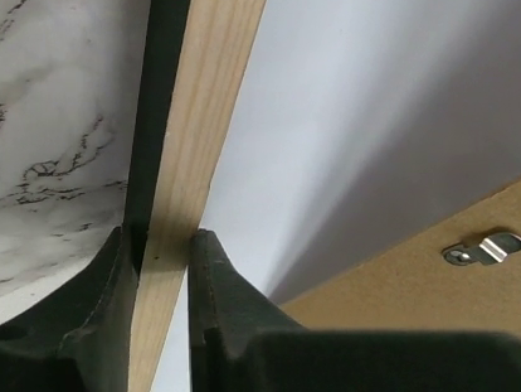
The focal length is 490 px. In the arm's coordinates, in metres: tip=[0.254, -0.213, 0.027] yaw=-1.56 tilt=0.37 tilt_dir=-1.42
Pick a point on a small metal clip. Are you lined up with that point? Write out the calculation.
Small metal clip: pixel (497, 245)
Going straight down, the gripper lands at: (168, 240)
Gap right in the picture ≈ 0.081 m
Gap up in the picture ≈ 0.012 m
Picture right, in the arm's axes = (cos(yaw), sin(yaw)) = (cos(-1.56), sin(-1.56)) = (0.011, -1.000)
Picture up, in the arm's axes = (-sin(yaw), cos(yaw)) = (1.000, 0.011)
Move = gap right * picture right + gap up * picture up = 0.081 * (0.011, -1.000) + 0.012 * (1.000, 0.011) = (0.013, -0.081) m
Goal = tip + move = (0.254, -0.213) + (0.013, -0.081) = (0.267, -0.294) m
Distance to move = sqrt(0.013^2 + (-0.081)^2) = 0.082 m
Lined up (within 0.02 m)? 0.082 >= 0.02, so no
